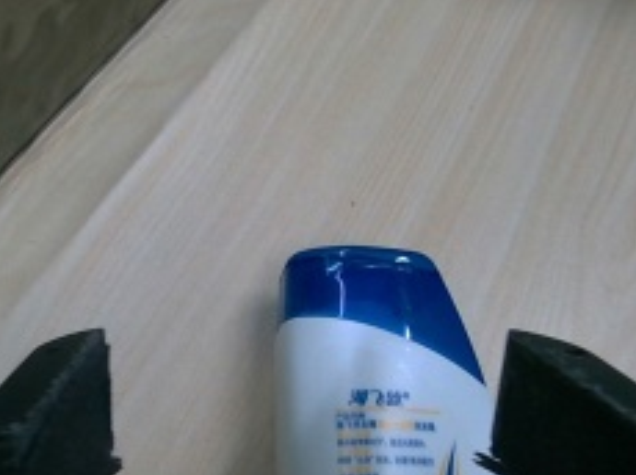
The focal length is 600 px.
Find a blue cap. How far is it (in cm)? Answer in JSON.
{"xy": [360, 283], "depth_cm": 15.2}
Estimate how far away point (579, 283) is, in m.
0.201
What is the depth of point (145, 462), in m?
0.165
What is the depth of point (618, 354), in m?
0.191
